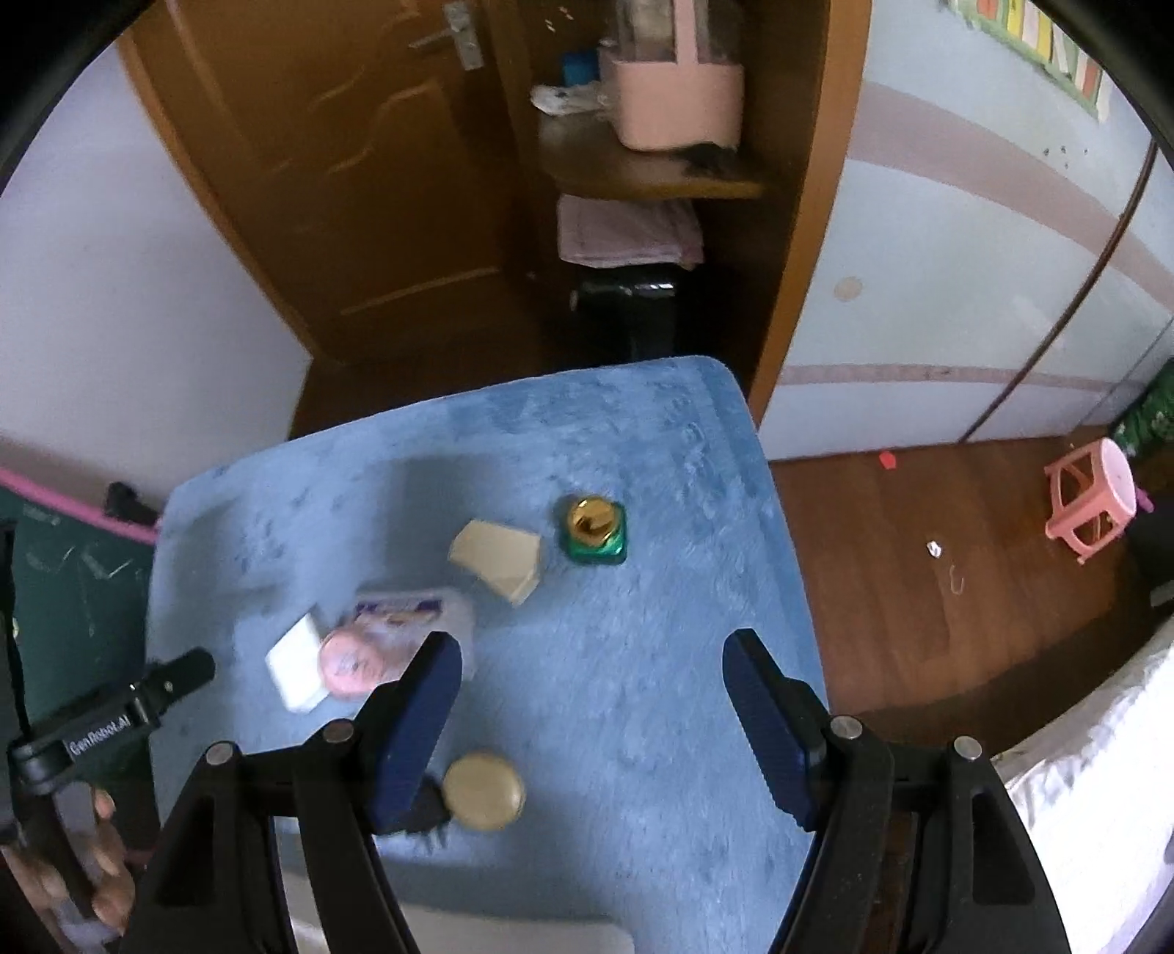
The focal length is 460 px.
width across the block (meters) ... 0.04
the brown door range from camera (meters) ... 0.74
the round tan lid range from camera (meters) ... 0.24
